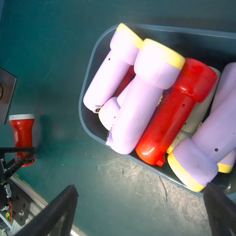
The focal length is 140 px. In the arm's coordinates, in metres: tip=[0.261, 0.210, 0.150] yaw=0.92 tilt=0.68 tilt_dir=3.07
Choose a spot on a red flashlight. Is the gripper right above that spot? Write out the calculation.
Red flashlight: at (175, 114)
Going straight down, the gripper lands at: (164, 171)
Offset right in the image ≈ 0.013 m
Offset up in the image ≈ 0.062 m
Image right, in the arm's axes = (cos(yaw), sin(yaw)) = (cos(0.92), sin(0.92)) = (0.606, 0.796)
Image up, in the arm's axes = (-sin(yaw), cos(yaw)) = (-0.796, 0.606)
Move = offset right × image right + offset up × image up = 0.013 × (0.606, 0.796) + 0.062 × (-0.796, 0.606) = (-0.041, 0.048) m
New position = tip + move = (0.261, 0.210) + (-0.041, 0.048) = (0.220, 0.258) m
Distance to move = √((-0.041)² + 0.048²) = 0.063 m
Lined up (within 0.02 m)? 0.063 ≥ 0.02, so no
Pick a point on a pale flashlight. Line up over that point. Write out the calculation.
Pale flashlight: at (200, 112)
Going straight down, the gripper lands at: (164, 171)
Offset right in the image ≈ 0.041 m
Offset up in the image ≈ 0.067 m
Image right, in the arm's axes = (cos(yaw), sin(yaw)) = (cos(0.92), sin(0.92)) = (0.606, 0.796)
Image up, in the arm's axes = (-sin(yaw), cos(yaw)) = (-0.796, 0.606)
Move = offset right × image right + offset up × image up = 0.041 × (0.606, 0.796) + 0.067 × (-0.796, 0.606) = (-0.028, 0.073) m
New position = tip + move = (0.261, 0.210) + (-0.028, 0.073) = (0.233, 0.283) m
Distance to move = √((-0.028)² + 0.073²) = 0.078 m
Lined up already (within 0.02 m)? 0.078 ≥ 0.02, so no
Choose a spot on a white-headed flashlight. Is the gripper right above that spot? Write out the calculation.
White-headed flashlight: at (21, 135)
Going straight down, the gripper lands at: (164, 171)
Offset right in the image ≈ -0.344 m
Offset up in the image ≈ 0.031 m
Image right, in the arm's axes = (cos(yaw), sin(yaw)) = (cos(0.92), sin(0.92)) = (0.606, 0.796)
Image up, in the arm's axes = (-sin(yaw), cos(yaw)) = (-0.796, 0.606)
Move = offset right × image right + offset up × image up = -0.344 × (0.606, 0.796) + 0.031 × (-0.796, 0.606) = (-0.233, -0.255) m
New position = tip + move = (0.261, 0.210) + (-0.233, -0.255) = (0.028, -0.045) m
Distance to move = √((-0.233)² + (-0.255)²) = 0.345 m
Lined up (within 0.02 m)? 0.345 ≥ 0.02, so no
